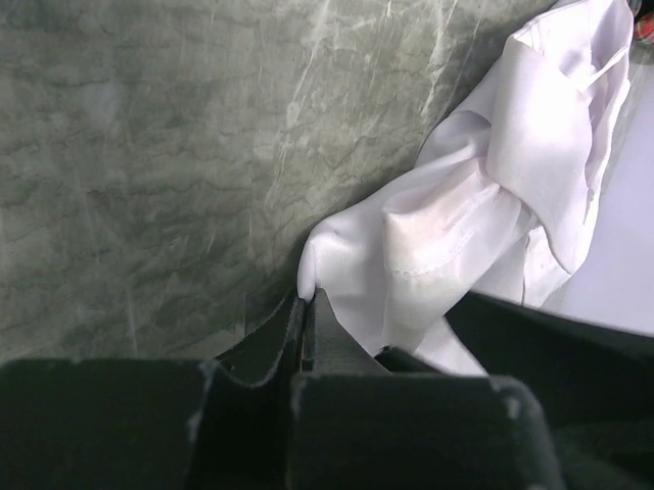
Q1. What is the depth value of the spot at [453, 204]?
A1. The distance between the lens and the spot at [453, 204] is 5.6 in.

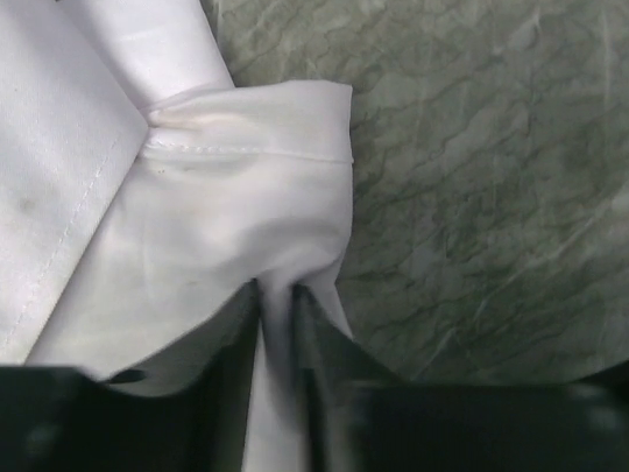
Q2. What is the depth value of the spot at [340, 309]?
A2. The distance between the lens and the spot at [340, 309] is 6.1 in.

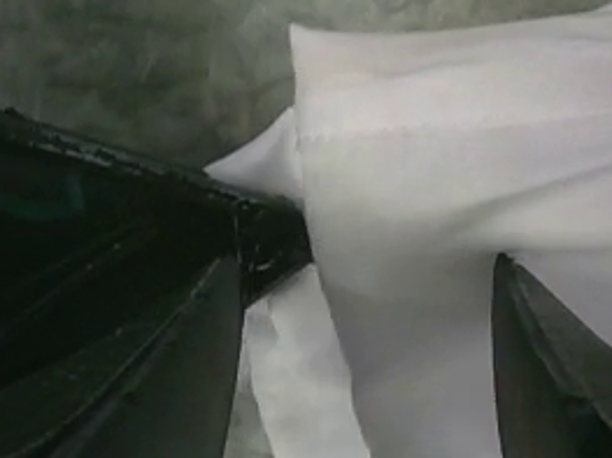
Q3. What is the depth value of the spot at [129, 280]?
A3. The distance between the lens and the spot at [129, 280] is 6.2 in.

